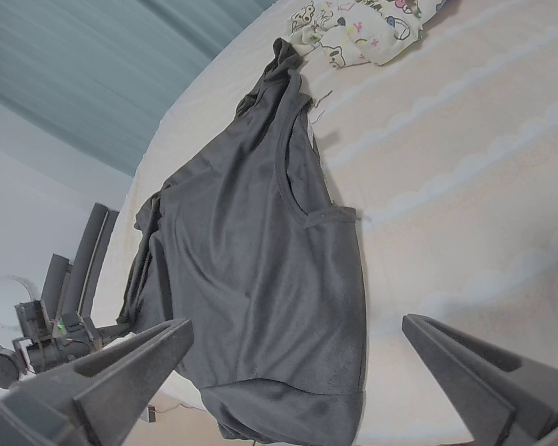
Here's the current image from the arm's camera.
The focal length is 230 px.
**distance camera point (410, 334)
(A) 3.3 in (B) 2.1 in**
A

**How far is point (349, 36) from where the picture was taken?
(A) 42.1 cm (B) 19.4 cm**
B

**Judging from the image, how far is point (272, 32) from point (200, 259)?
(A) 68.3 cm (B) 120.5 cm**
A

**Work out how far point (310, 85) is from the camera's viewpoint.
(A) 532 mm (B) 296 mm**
B

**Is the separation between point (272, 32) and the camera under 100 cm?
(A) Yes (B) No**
A

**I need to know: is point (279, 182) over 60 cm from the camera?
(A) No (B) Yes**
A

